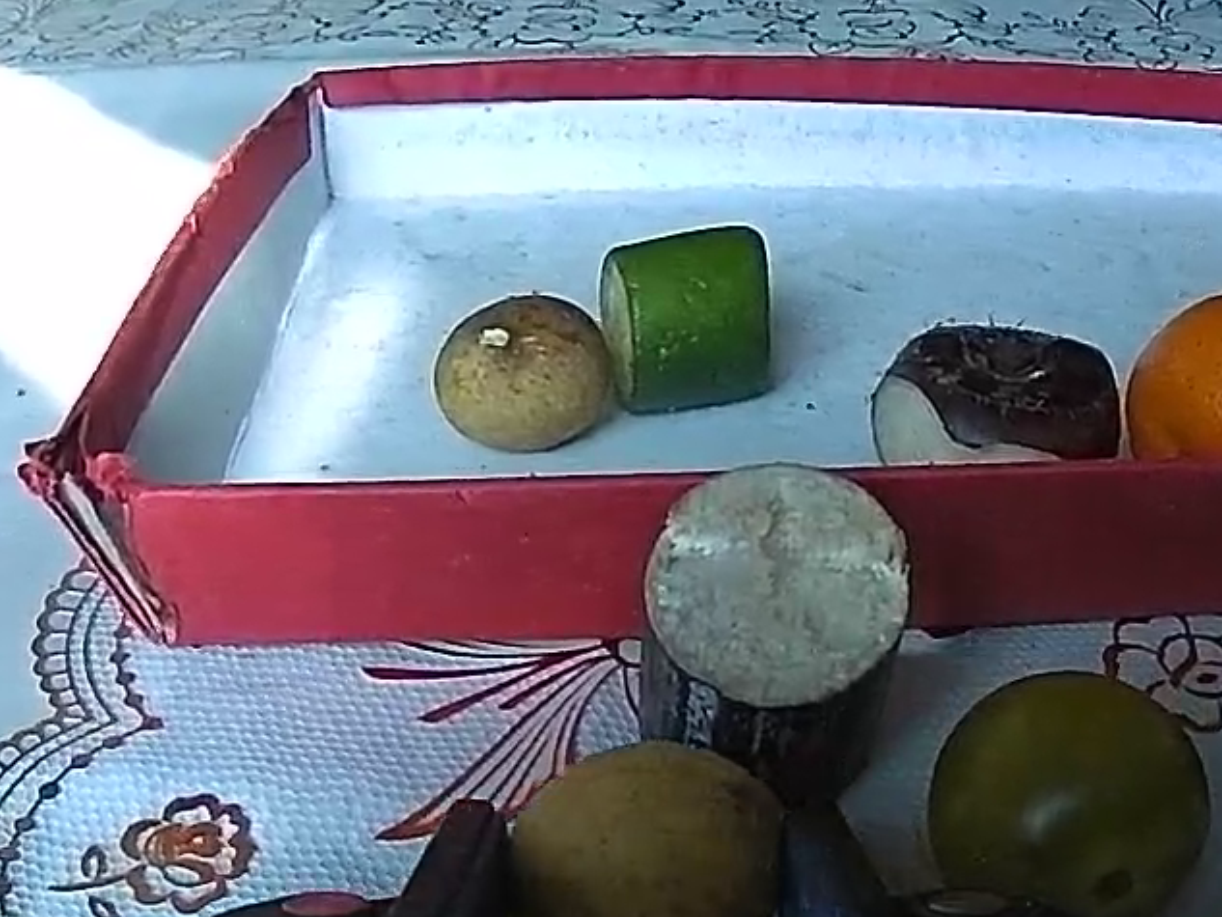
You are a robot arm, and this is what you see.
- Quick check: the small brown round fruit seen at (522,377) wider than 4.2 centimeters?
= no
